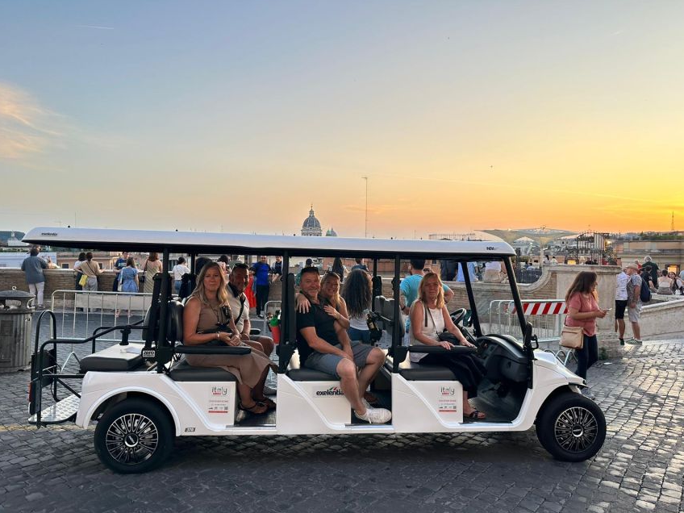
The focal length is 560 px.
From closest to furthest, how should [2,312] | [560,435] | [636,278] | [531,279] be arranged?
[560,435] → [2,312] → [636,278] → [531,279]

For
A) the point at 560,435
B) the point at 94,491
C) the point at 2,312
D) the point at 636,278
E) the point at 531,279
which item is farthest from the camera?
the point at 531,279

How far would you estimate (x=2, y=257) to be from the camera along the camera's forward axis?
38577 millimetres

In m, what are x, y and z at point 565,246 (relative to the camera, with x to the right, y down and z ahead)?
(28.04, -1.26, 69.83)

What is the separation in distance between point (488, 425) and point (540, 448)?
2.66ft

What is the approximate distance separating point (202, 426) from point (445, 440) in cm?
241

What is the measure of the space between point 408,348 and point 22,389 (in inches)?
213

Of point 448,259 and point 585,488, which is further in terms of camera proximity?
point 448,259

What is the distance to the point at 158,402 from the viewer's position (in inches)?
184

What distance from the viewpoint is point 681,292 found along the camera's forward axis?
24.7 m

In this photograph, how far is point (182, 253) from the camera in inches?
220

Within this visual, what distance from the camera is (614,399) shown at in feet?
24.2

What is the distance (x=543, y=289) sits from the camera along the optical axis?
42.4 feet

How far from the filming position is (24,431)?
5613mm

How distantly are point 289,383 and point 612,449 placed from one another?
3216mm

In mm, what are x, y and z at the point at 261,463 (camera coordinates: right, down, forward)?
(-702, 1810, 4857)

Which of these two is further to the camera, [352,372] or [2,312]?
[2,312]

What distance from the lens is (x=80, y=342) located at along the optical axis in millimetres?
5085

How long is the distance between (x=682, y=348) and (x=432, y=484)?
1039cm

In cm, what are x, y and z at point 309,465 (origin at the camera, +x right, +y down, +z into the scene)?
(-29, 182, 485)

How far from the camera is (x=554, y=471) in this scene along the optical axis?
477cm

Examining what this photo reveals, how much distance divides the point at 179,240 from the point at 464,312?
3236mm

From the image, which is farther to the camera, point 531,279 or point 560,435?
point 531,279
